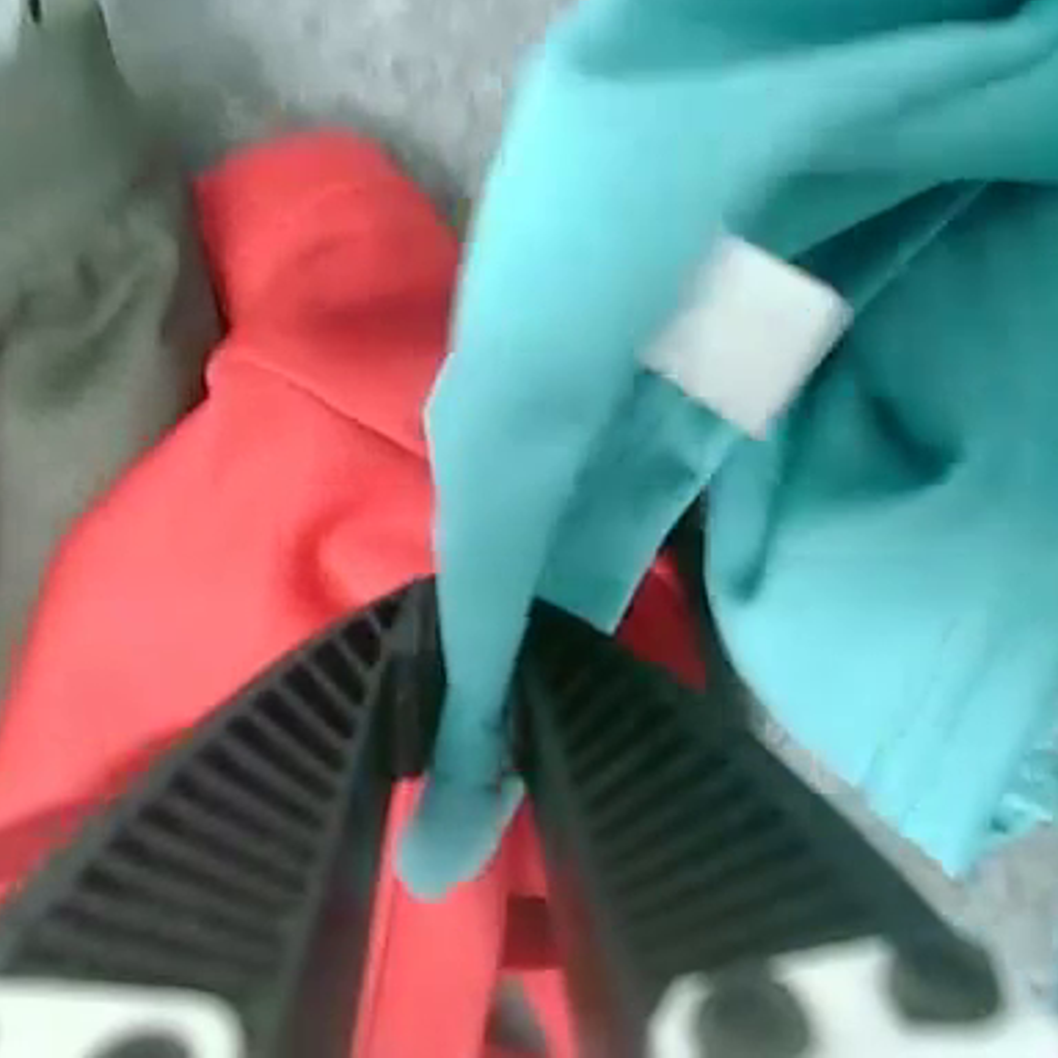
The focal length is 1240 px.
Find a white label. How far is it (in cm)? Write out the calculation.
Position in the image: (756, 326)
Edge pixels: (701, 404), (792, 269)
Size in the image = √((792 - 701)² + (404 - 269)²) = 163 px
Physical size ≈ 1.3 cm
Depth = focal length × physical size / size in the image = 1240 × 1.3 / 163 = 9.9 cm
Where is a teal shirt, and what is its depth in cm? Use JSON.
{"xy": [1051, 92], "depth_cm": 12.7}
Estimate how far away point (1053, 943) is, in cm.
19.3
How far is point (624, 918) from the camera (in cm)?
8.4
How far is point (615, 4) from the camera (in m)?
0.11
